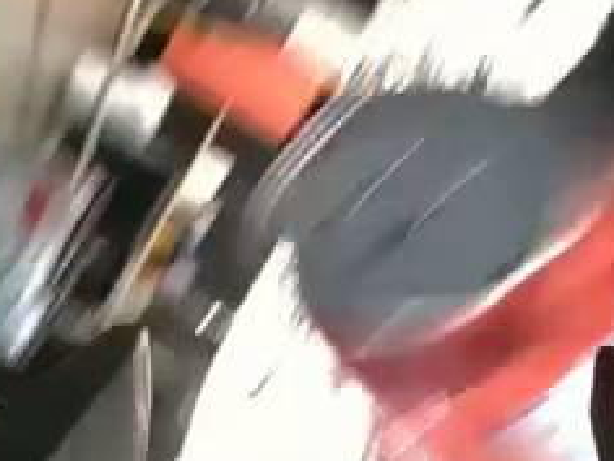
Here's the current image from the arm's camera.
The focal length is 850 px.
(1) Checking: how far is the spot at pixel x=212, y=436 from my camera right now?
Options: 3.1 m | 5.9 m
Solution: 3.1 m
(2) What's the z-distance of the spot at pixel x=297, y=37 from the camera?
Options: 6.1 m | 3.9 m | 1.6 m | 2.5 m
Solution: 3.9 m
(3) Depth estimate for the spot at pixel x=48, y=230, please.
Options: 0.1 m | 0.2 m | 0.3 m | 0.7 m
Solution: 0.3 m
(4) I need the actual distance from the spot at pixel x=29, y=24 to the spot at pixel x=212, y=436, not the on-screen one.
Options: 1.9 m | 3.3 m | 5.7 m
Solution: 1.9 m
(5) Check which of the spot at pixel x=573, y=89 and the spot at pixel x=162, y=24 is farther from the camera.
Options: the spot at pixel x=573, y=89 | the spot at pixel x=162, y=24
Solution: the spot at pixel x=162, y=24
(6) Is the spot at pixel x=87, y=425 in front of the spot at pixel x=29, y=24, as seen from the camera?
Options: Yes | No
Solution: Yes
